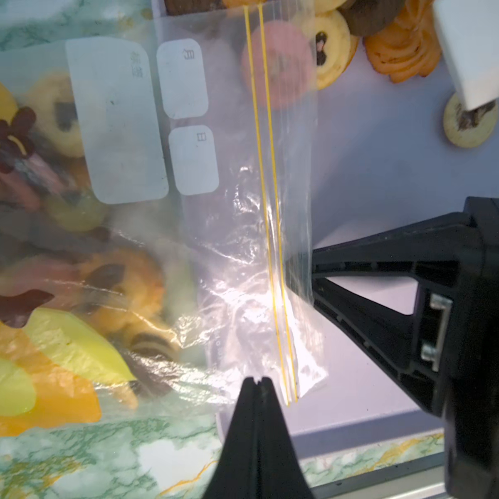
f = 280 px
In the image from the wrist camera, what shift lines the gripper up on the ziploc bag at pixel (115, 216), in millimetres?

left by 59mm and up by 40mm

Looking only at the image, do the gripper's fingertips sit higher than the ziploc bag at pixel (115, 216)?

nope

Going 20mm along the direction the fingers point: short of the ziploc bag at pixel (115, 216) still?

yep

